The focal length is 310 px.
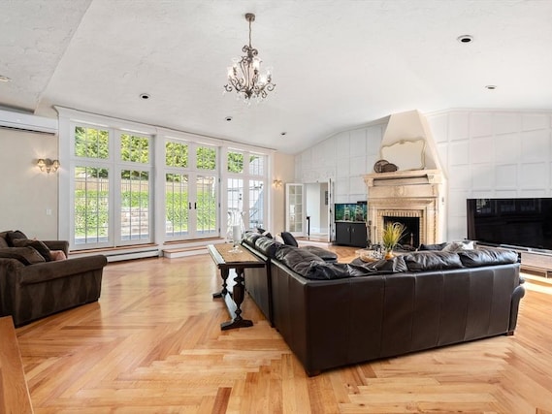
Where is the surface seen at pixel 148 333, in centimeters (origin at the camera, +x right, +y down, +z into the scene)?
(-121, 120, 300)

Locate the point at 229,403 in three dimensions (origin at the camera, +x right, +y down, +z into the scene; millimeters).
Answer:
(-284, 1209, 1914)

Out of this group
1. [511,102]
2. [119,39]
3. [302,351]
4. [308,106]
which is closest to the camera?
[302,351]

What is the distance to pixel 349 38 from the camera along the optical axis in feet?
13.3

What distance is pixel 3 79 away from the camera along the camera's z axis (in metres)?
4.26

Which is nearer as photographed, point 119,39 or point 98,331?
point 98,331

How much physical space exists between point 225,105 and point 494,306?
5849mm

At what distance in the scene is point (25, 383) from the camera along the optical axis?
2.14 meters

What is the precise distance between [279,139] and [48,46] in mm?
6183

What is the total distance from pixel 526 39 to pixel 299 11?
2.61 metres

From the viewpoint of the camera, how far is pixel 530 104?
5.29 metres

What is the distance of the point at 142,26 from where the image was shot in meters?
3.92

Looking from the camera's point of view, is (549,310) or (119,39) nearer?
(549,310)

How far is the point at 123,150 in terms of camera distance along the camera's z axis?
698cm

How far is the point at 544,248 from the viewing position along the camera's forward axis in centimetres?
506

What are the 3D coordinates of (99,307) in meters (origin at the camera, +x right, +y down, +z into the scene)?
(-2.09, 1.20, 3.76)

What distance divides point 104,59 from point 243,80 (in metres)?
2.48

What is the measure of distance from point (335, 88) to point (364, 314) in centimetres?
478

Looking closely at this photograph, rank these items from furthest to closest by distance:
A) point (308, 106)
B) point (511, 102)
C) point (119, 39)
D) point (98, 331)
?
point (308, 106), point (511, 102), point (119, 39), point (98, 331)

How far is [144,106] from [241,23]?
3284mm

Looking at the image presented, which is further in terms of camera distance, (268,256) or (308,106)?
(308,106)

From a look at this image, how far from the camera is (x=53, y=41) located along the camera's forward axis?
130 inches

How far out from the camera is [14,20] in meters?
2.93
